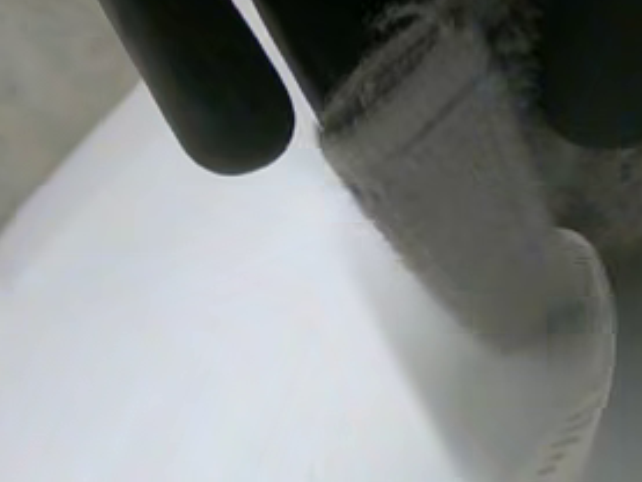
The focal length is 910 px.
Quick one: depth of the spot at pixel <119, 432>? Reply in plain English.
In camera coordinates, the spot at pixel <119, 432> has a depth of 316 mm.
The spot at pixel <73, 8> is further than the spot at pixel <91, 288> by how much? Reply in plain English.
The distance from the camera to the spot at pixel <73, 8> minus the distance to the spot at pixel <91, 288> comes out to 200 mm.
How far is the spot at pixel <45, 267> from me, looking through this camera? Reply in plain English.
The spot at pixel <45, 267> lies at roughly 528 mm from the camera.
I want to know how far the spot at pixel <63, 45> is from the camera. Reply in plain English.
The estimated depth of the spot at pixel <63, 45> from the camera is 646 mm.
How far back is the spot at pixel <3, 117> relative to the spot at pixel <70, 429>, as seen by the camera? Reply in plain English.
From the camera, the spot at pixel <3, 117> is more distant than the spot at pixel <70, 429> by 309 mm.
If you stretched a string from the spot at pixel <73, 8> straight to the spot at pixel <91, 288>, how long would it be? Reply in plain English.
The segment joining the spot at pixel <73, 8> and the spot at pixel <91, 288> has a length of 276 mm.
